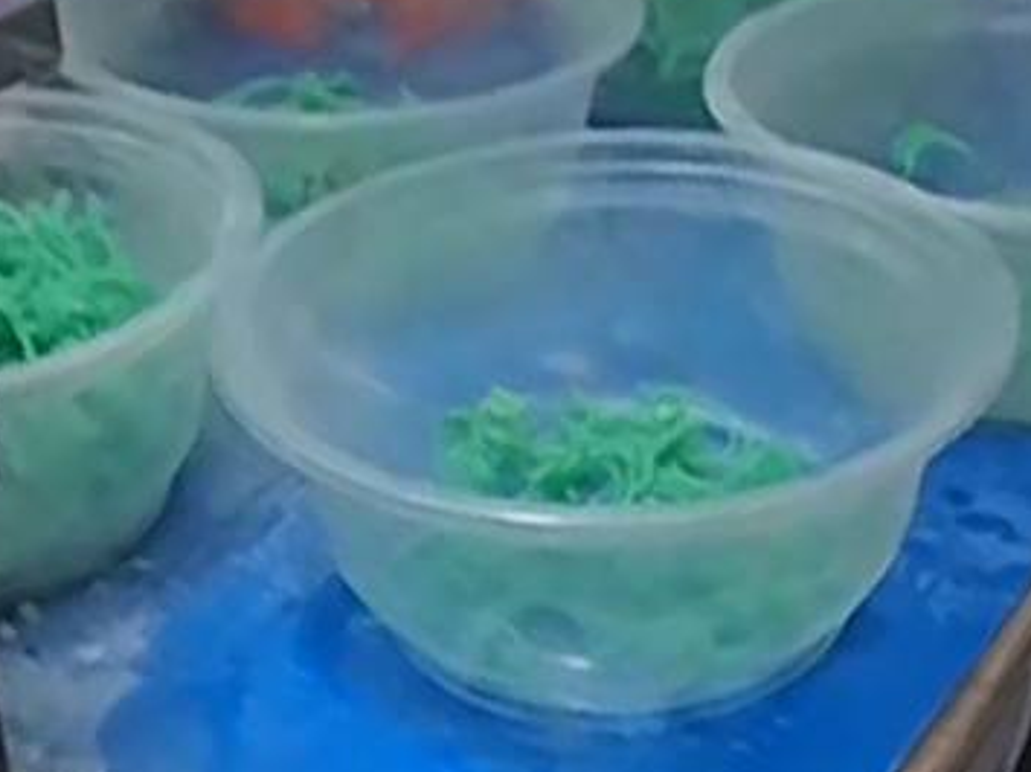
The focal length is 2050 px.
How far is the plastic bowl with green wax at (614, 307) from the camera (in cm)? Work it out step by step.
Edge pixels: (212, 352), (1016, 352)
True span ~ 15.2 cm
Apparent span = 1016 - 212 = 804 px
Distance = focal length * true span / apparent span = 2050 * 15.2 / 804 = 38.8 cm
